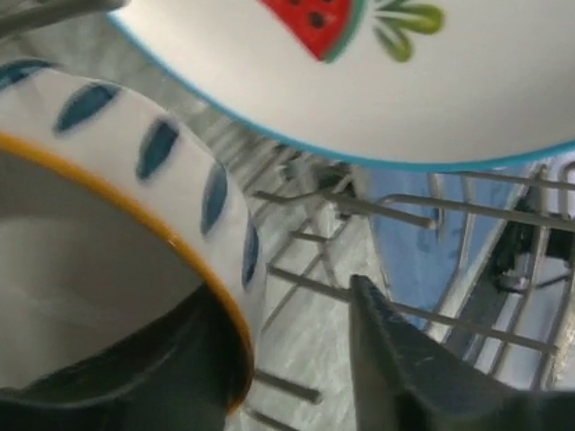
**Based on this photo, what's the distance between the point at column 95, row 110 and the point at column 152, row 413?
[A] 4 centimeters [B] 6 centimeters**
[B]

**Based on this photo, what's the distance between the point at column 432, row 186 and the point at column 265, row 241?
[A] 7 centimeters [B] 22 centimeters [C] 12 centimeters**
[B]

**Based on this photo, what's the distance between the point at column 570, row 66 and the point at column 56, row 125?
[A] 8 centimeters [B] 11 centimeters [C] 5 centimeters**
[B]

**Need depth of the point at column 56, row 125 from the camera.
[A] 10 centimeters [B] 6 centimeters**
[A]

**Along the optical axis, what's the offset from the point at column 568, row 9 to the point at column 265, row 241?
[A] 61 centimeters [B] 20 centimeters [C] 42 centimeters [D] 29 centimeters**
[B]

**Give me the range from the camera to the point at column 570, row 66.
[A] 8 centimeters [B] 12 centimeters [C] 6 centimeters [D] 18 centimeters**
[B]

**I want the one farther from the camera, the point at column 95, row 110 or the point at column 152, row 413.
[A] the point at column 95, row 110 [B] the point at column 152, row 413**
[A]

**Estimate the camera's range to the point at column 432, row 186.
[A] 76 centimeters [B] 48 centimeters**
[B]

